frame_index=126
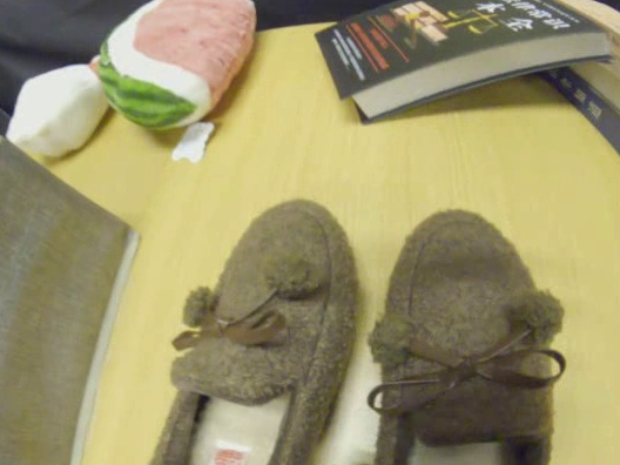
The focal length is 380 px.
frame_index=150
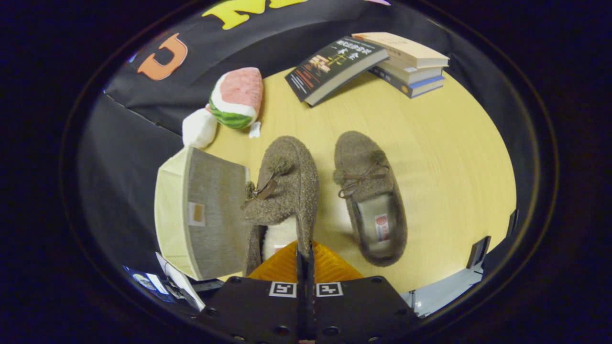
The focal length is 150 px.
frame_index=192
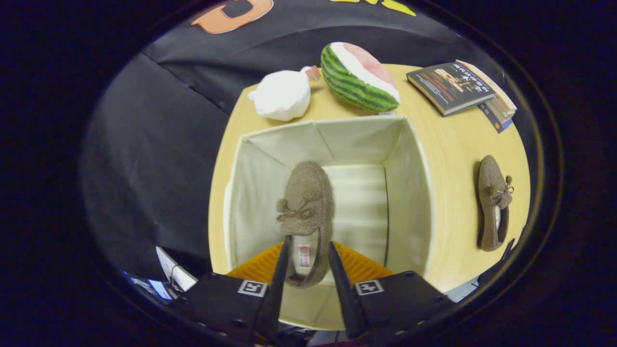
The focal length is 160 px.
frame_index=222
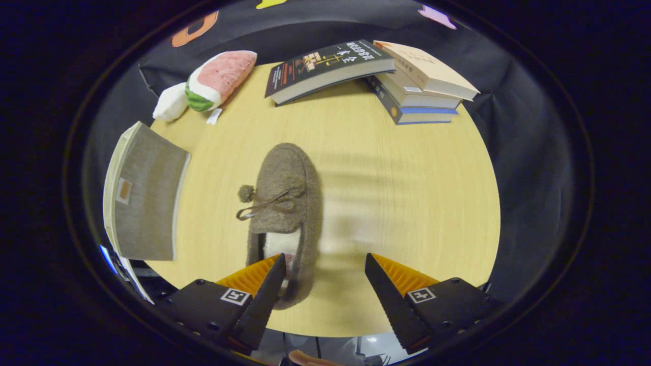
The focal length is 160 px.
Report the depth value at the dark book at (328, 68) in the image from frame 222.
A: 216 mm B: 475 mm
A
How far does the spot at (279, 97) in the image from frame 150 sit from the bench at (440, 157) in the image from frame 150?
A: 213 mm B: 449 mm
B
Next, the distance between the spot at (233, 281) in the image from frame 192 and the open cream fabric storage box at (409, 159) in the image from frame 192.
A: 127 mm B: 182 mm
B
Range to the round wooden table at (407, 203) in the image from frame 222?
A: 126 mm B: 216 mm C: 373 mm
B
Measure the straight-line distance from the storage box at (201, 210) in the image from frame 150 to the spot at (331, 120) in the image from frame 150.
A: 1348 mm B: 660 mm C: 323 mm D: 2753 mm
C
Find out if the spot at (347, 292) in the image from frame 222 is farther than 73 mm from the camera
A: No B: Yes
B
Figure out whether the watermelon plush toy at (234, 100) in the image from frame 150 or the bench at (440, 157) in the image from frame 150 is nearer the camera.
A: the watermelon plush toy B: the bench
B
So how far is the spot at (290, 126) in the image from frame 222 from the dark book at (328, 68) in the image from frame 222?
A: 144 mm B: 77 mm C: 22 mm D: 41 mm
A
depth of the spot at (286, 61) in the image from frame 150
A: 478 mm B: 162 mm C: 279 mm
A
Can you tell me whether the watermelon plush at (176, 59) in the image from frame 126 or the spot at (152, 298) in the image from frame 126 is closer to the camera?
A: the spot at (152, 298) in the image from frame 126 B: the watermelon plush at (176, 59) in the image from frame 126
A
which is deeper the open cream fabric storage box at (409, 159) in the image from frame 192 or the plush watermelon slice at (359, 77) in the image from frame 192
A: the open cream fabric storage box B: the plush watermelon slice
B
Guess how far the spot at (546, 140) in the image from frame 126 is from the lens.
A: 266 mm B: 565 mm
A
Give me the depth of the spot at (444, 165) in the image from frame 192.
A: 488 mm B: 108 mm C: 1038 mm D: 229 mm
D
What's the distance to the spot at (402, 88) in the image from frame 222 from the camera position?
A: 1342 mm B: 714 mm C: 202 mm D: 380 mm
C
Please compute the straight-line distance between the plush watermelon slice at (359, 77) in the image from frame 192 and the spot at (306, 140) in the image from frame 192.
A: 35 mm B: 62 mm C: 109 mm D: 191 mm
D
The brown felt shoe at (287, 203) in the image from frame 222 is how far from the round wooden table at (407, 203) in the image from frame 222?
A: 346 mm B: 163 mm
B
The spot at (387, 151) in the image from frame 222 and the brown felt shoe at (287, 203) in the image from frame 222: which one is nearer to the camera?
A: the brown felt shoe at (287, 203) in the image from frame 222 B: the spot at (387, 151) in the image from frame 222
A
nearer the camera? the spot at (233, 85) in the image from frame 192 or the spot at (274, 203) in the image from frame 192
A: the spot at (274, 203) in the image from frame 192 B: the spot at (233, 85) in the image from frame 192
A
